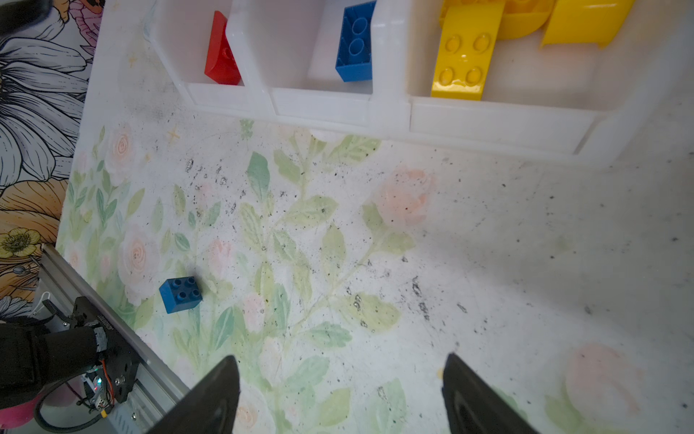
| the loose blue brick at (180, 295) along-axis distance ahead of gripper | 16 cm. |
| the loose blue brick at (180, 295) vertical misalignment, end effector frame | 10 cm down. |
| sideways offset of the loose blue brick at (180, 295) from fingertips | 18 cm left. |
